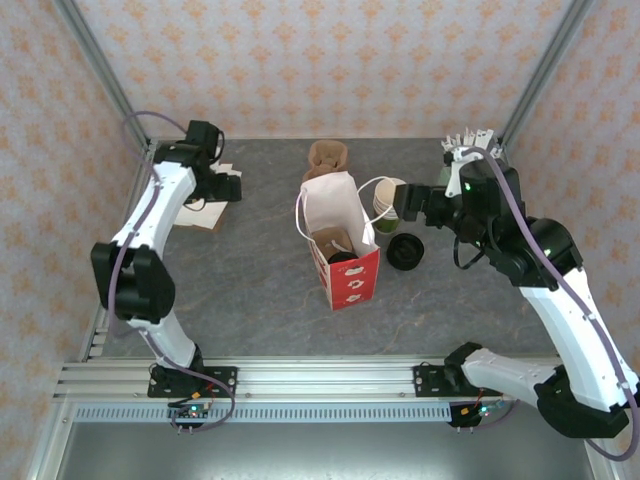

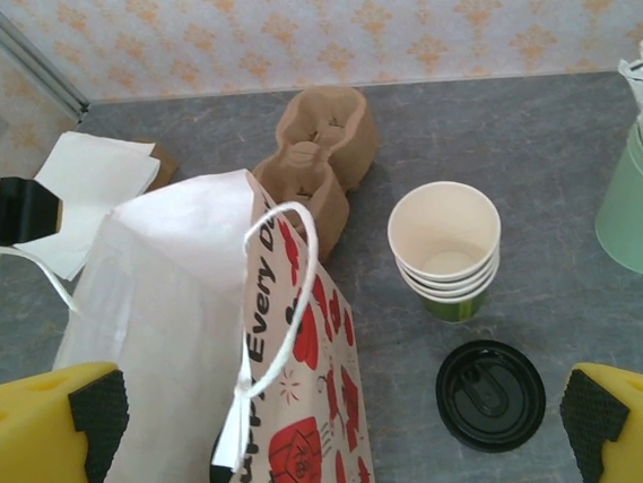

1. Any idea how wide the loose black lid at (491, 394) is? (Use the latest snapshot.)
0.089 m.
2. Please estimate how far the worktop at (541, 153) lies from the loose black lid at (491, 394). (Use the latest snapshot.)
0.310 m.
